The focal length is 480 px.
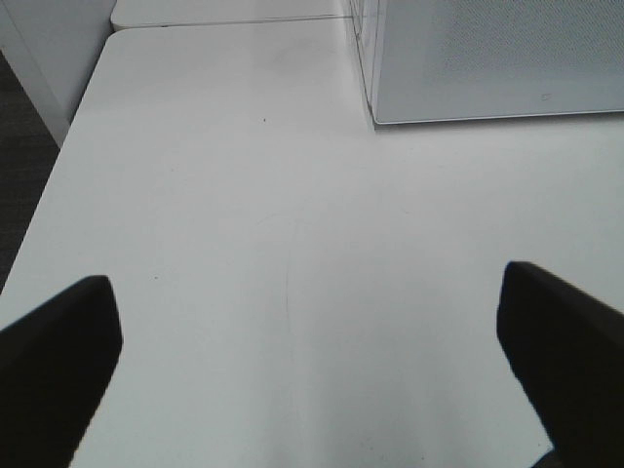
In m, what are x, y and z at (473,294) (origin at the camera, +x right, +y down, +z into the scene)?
(0.136, 0.068, 0.401)

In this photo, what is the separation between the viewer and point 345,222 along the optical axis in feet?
1.494

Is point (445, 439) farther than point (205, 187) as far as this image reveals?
No

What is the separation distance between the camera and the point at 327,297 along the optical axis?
40.4 centimetres

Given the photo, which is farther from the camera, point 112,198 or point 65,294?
point 112,198

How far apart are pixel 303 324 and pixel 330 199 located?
5.35 inches

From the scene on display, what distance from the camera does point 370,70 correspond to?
0.498 m

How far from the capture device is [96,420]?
34.7 centimetres

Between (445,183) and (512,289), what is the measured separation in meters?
0.379

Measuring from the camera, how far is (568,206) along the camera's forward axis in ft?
1.500

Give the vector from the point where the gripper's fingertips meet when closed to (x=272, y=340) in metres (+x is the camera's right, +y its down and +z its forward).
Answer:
(-0.030, 0.070, 0.261)

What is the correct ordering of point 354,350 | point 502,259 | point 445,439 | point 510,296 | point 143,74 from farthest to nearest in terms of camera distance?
1. point 143,74
2. point 502,259
3. point 354,350
4. point 445,439
5. point 510,296

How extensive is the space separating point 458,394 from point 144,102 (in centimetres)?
46.9

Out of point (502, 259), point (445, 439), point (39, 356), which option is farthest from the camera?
point (502, 259)

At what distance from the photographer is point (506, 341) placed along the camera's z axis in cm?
12.1

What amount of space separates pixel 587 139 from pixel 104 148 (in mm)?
520

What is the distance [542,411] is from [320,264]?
0.322 m

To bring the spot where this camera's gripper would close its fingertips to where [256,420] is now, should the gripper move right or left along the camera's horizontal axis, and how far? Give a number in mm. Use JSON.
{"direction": "left", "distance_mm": 38}

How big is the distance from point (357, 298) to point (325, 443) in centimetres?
11.5

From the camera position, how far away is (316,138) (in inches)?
20.98

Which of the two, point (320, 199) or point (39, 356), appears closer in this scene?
point (39, 356)

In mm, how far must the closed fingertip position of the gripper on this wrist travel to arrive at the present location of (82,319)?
52

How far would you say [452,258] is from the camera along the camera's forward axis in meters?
0.425

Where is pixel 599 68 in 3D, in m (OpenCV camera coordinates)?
(0.288, -0.144, 0.485)

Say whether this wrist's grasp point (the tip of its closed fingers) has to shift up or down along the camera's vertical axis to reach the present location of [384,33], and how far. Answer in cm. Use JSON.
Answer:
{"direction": "up", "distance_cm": 19.4}

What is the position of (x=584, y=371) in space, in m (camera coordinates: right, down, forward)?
(0.051, 0.030, 0.091)

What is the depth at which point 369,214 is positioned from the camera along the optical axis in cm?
46.1
